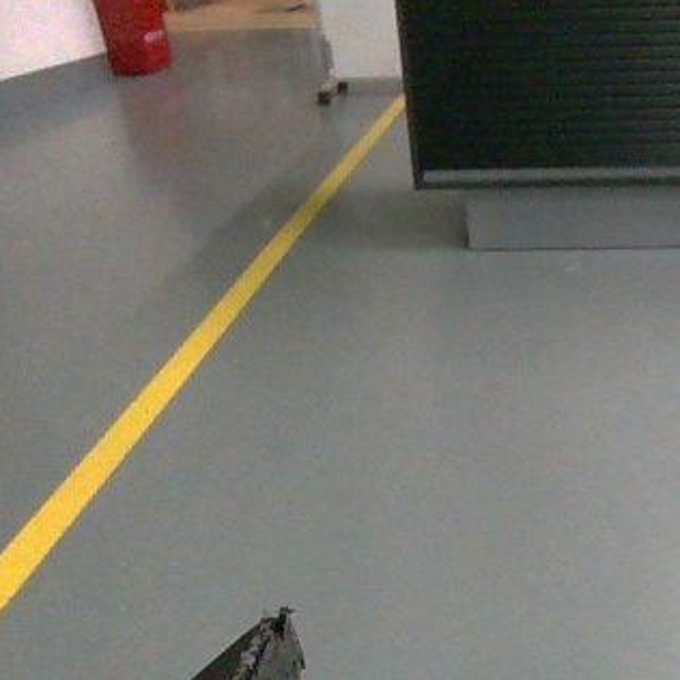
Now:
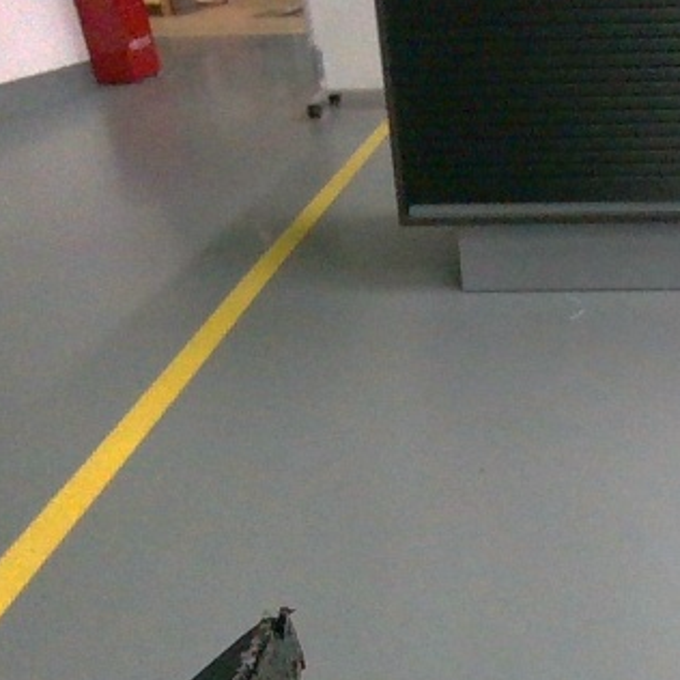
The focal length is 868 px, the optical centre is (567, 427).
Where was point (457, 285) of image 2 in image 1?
[464, 244]
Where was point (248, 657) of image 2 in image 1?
on the gripper
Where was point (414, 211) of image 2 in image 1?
[427, 176]
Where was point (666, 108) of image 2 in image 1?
[650, 83]
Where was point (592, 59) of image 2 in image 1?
[585, 39]
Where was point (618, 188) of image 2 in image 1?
[609, 154]
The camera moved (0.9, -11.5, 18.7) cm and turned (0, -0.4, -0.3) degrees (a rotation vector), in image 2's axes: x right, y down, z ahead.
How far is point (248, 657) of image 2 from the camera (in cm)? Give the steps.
Match in image 1: it moves with the camera, so can't triangulate
Depth by eye ≈ 8.9 cm
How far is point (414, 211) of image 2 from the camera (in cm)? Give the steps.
Match in image 1: (427, 176)
Lens distortion: small
Corrected for the turn = (427, 176) rotated by (0, 0.4, 0.3) degrees = (435, 176)
Shift in y = 176 - 211 = -35 px
Pixels from centre = 176 - 427 = -251 px
Depth = (focal length · move down - pixels from centre · move ahead) / shift = (868 · (-11.5) - (-251) · 18.7) / (-35) = (-9982 - (-4693.7)) / (-35) = -5288.3 / (-35) = 151.1 cm
